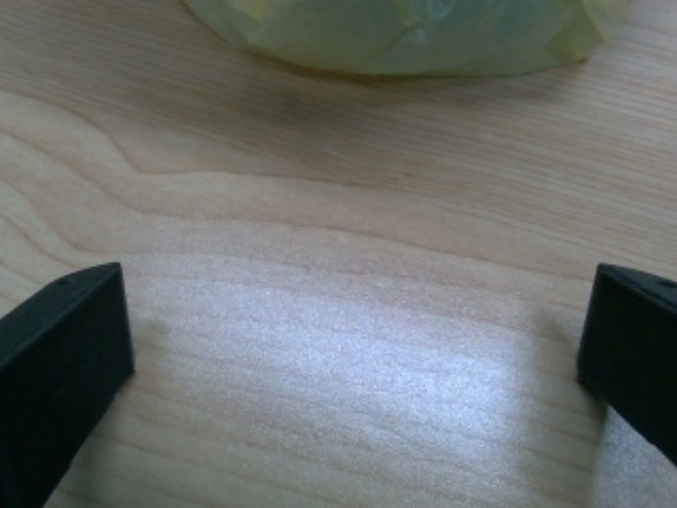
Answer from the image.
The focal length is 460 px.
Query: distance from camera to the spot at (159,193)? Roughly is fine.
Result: 11 centimeters or so.
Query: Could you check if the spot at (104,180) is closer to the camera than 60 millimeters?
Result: No.
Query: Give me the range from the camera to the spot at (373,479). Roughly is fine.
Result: 9 centimeters.
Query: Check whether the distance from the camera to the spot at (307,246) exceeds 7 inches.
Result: No.
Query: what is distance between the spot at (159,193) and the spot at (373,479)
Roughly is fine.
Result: About 8 centimeters.
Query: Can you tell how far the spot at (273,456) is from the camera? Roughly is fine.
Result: Estimated at 9 centimeters.
